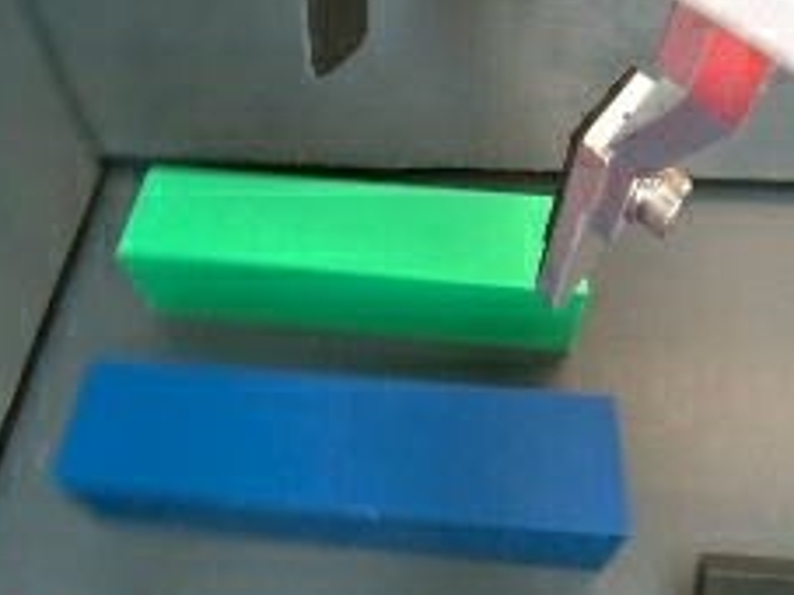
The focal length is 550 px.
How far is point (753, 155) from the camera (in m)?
0.271
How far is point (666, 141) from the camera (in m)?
0.107
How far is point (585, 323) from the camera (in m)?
0.252
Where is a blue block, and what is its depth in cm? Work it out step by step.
Position in the image: (428, 467)
Edge pixels: (66, 437), (624, 484)
Apparent span = sqrt((624 - 66)^2 + (484 - 437)^2) = 560 px
Real span: about 19.8 cm
Distance = focal length * real span / apparent span = 550 * 19.8 / 560 = 19.4 cm
